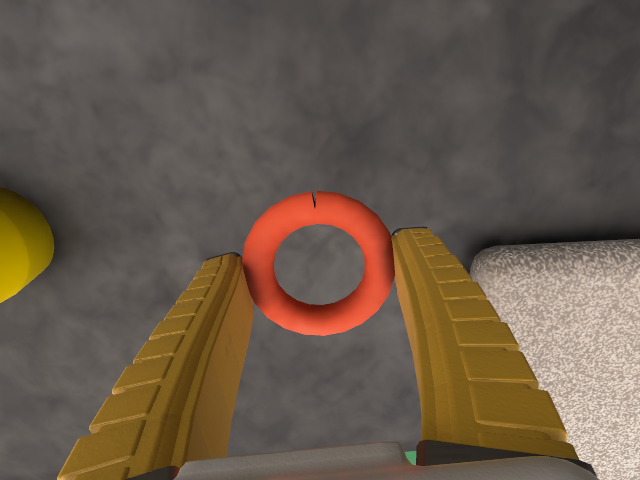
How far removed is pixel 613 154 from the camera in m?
0.264

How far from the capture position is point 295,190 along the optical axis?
281mm

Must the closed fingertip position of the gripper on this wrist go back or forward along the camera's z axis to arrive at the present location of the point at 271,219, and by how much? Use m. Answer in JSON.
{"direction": "back", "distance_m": 0.019}

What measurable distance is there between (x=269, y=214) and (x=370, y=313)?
0.071 metres

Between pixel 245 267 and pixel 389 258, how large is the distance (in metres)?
0.069

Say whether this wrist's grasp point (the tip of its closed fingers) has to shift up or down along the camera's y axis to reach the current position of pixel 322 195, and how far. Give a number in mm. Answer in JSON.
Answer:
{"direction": "up", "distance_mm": 35}

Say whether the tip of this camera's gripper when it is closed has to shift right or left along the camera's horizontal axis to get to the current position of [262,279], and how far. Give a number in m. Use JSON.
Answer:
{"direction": "left", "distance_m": 0.028}

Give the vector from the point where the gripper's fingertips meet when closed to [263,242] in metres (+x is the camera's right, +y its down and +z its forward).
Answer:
(-0.026, -0.014, -0.016)

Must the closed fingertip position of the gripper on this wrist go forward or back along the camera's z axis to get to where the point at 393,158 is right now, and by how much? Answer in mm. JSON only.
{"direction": "forward", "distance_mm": 102}

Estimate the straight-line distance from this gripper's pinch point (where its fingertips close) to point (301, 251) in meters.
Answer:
0.133

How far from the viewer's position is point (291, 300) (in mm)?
169

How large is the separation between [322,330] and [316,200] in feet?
0.223

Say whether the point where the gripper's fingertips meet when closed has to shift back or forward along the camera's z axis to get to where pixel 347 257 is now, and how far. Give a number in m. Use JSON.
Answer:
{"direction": "forward", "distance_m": 0.132}

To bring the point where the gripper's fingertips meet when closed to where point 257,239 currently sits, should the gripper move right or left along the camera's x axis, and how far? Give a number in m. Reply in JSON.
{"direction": "left", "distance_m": 0.029}

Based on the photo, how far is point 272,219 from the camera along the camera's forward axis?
0.149 m

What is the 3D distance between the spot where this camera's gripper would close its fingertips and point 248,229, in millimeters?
143

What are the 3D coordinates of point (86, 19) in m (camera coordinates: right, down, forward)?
(-0.174, -0.164, 0.243)

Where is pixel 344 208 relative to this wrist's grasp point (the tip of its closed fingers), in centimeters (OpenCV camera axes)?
(1.1, -2.9, -2.1)

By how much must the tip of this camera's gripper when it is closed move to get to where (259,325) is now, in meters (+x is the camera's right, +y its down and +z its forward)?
(-0.061, 0.071, 0.159)

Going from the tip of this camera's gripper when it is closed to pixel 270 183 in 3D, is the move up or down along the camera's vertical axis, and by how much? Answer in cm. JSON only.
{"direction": "up", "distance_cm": 6.3}
